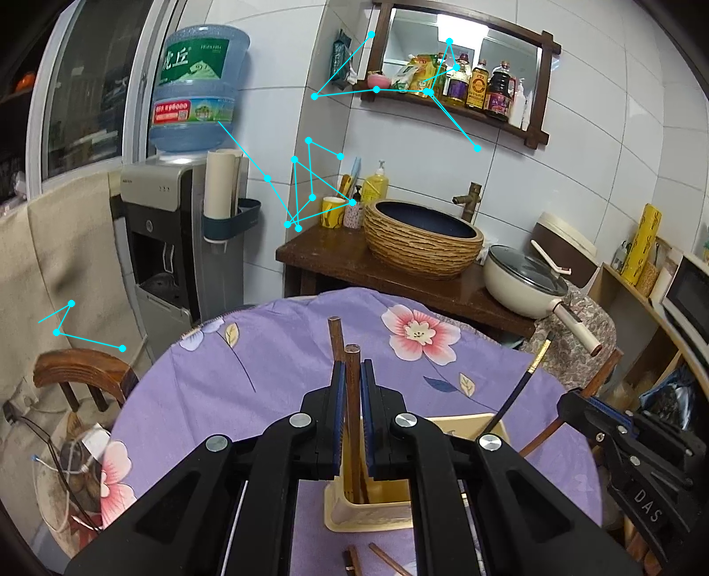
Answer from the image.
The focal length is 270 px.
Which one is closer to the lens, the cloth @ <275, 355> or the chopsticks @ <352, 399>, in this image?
the chopsticks
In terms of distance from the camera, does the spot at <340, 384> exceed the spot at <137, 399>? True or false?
false
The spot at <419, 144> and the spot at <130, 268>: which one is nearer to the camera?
the spot at <130, 268>
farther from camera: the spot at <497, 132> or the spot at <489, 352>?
the spot at <497, 132>
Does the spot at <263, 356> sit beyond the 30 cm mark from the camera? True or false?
true
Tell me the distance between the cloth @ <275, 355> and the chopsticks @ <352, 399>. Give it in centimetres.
around 32 cm
